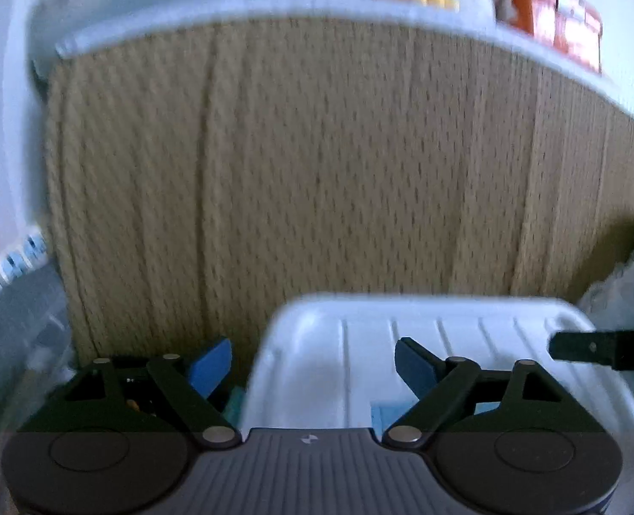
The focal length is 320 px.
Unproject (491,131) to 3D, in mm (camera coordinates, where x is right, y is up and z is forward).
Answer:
(174, 126, 266)

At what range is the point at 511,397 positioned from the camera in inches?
2.56

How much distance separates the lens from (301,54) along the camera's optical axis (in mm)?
235

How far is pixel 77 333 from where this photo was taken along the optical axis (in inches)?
11.76

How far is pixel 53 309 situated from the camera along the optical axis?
256mm

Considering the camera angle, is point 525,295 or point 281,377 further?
point 525,295

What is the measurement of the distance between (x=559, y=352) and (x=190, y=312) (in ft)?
1.063

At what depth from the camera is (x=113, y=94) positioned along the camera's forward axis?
9.03 inches

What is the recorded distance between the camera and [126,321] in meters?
0.316

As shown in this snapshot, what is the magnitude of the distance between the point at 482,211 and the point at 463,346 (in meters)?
0.170

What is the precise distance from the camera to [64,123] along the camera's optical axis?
23.1 centimetres

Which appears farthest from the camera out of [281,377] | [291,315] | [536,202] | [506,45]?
[536,202]

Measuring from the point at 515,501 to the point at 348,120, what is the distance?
0.908ft

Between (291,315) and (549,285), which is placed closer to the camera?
(291,315)

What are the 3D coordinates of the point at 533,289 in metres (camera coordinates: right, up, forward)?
(0.259, -0.037, 0.315)

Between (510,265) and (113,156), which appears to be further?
(510,265)

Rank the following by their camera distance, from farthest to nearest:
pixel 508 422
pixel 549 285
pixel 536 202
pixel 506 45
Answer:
pixel 549 285 > pixel 536 202 > pixel 506 45 > pixel 508 422

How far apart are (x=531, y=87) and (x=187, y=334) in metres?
0.461

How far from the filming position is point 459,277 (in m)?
0.313

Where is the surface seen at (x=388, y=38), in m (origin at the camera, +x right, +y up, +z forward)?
(0.065, 0.197, 0.232)

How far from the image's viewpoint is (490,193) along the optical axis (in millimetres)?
287

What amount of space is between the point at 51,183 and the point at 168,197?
154mm

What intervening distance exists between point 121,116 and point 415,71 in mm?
276
